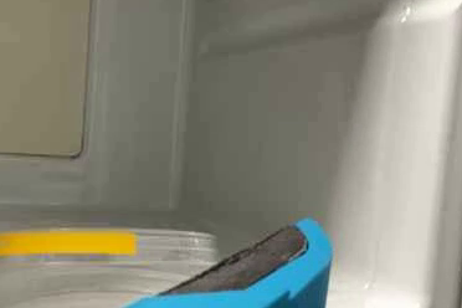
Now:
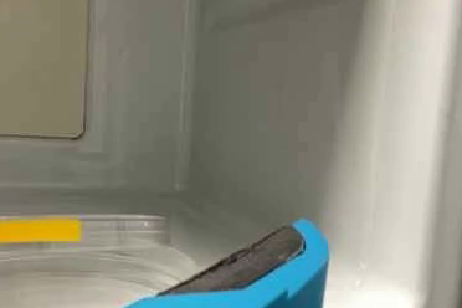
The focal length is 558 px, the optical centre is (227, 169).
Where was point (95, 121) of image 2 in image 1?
[92, 141]
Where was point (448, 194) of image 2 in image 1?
[449, 207]
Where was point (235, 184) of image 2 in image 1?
[231, 202]
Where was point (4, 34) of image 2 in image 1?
[7, 56]
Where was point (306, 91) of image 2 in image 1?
[307, 115]
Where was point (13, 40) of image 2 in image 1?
[16, 62]
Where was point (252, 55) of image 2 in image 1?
[250, 81]
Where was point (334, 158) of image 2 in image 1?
[338, 176]
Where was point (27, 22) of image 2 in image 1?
[31, 46]
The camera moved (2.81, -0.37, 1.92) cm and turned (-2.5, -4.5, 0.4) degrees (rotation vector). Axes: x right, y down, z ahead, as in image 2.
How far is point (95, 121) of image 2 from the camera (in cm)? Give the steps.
Match in image 1: (92, 141)
Lens distortion: small
With the camera's turn undone = (92, 141) rotated by (2.5, 4.5, -0.4) degrees = (137, 118)
Disparity in x = 137 − 95 = 42 px
Pixels from centre = 137 − 227 = -90 px
Depth = (focal length × move right − pixels from centre × move ahead) / disparity = (558 × 2.81 − (-90) × 1.92) / 42 = (1567.98 − (-172.8)) / 42 = 1740.78 / 42 = 41.4 cm
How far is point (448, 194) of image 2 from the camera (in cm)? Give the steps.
Match in image 1: (449, 207)
Lens distortion: small
With the camera's turn undone = (449, 207) rotated by (2.5, 4.5, -0.4) degrees = (501, 182)
Disparity in x = 501 − 448 = 53 px
Pixels from centre = 501 − 227 = 274 px
Depth = (focal length × move right − pixels from centre × move ahead) / disparity = (558 × 2.81 − 274 × 1.92) / 53 = (1567.98 − 526.08) / 53 = 1041.9 / 53 = 19.7 cm
